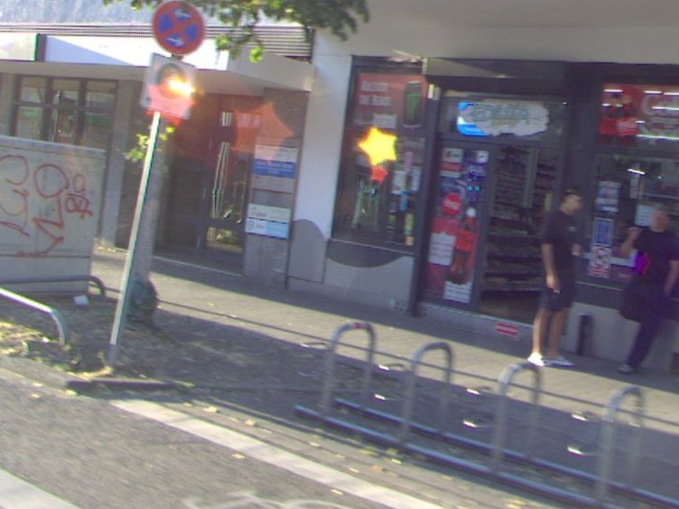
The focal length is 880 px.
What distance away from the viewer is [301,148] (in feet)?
42.0

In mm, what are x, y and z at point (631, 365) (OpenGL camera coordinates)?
(3056, -1144, -8942)

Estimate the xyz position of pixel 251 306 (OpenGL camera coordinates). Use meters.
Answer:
(-1.04, -0.61, -11.28)

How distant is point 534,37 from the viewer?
34.0 feet

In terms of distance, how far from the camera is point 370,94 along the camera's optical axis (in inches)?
475

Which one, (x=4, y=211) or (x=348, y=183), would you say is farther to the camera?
(x=348, y=183)

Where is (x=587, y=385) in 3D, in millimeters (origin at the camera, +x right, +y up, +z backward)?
(2359, -1208, -8169)

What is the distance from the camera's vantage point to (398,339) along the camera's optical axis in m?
9.72

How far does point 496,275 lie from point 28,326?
7.44 meters

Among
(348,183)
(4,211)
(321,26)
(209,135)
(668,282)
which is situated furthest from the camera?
(209,135)

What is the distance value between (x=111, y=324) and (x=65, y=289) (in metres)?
2.35

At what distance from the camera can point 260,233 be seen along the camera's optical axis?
43.4 feet

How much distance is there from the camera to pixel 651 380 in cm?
869

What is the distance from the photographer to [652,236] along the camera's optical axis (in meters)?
9.03

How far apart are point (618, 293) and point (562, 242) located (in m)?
1.16

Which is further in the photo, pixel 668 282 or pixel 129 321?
pixel 668 282

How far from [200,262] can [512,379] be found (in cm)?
797

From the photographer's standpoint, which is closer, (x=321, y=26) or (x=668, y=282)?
(x=321, y=26)

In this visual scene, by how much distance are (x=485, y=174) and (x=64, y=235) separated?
485cm

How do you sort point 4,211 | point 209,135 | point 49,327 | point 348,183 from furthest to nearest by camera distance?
point 209,135
point 348,183
point 4,211
point 49,327

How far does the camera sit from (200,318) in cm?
980

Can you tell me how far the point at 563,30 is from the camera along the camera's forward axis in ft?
33.1

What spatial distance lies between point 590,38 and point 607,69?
439 mm
